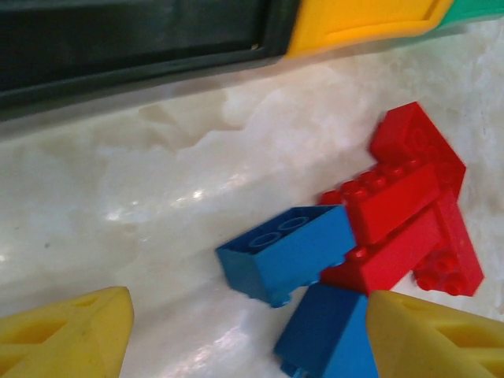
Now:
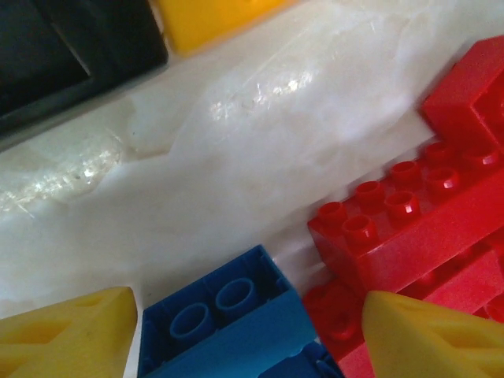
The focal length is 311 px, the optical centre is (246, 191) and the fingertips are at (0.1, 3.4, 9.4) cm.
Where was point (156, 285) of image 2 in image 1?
[226, 228]
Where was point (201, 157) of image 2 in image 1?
[261, 136]
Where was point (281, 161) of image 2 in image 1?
[305, 150]
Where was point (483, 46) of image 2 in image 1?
[394, 112]
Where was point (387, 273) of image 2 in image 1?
[373, 221]
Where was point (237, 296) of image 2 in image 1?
[295, 224]
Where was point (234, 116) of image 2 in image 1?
[281, 114]
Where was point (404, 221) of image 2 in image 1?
[379, 190]
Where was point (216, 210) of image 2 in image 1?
[268, 176]
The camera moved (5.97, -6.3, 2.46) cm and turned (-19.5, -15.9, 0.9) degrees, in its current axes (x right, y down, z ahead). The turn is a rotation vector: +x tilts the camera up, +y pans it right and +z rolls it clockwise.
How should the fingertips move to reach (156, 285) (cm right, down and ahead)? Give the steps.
In image 1: (226, 228)
Lens distortion: small
Corrected for the turn = (226, 228) rotated by (19.5, 15.9, -0.9) degrees = (314, 119)
Shift in y = 119 - 285 = -166 px
Pixels from centre = 119 - 191 = -72 px
Depth = (focal length × move down - pixels from centre × move ahead) / shift = (311 × (-6.3) - (-72) × 2.46) / (-166) = (-1959.3 - (-177.12)) / (-166) = -1782.18 / (-166) = 10.7 cm
Right of the camera = (x - centre x) × depth / focal length = (156 - 246) × 10.7 / 311 = -3.1 cm
Down from the camera = (y - centre y) × depth / focal length = (285 - 191) × 10.7 / 311 = 3.2 cm
From the fingertips = (right, down, depth) - fingertips = (-3.1, 3.2, 10.7) - (0.1, 3.4, 9.4) = (-3.2, -0.2, 1.3) cm
Would closing now pinch that exact spot? maybe
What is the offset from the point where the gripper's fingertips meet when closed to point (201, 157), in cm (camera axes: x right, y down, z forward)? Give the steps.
In image 1: (261, 136)
Lens distortion: small
Corrected for the turn = (261, 136) rotated by (19.5, 15.9, -0.9) degrees = (358, 6)
Shift in x = 358 - 201 = 157 px
Pixels from centre = 358 - 246 = 112 px
Depth = (focal length × move right - pixels from centre × move ahead) / shift = (311 × 5.97 - 112 × 2.46) / 157 = (1856.67 - 275.52) / 157 = 1581.15 / 157 = 10.1 cm
Right of the camera = (x - centre x) × depth / focal length = (201 - 246) × 10.1 / 311 = -1.5 cm
Down from the camera = (y - centre y) × depth / focal length = (157 - 191) × 10.1 / 311 = -1.1 cm
From the fingertips = (right, down, depth) - fingertips = (-1.5, -1.1, 10.1) - (0.1, 3.4, 9.4) = (-1.6, -4.5, 0.7) cm
Would closing now pinch that exact spot? no
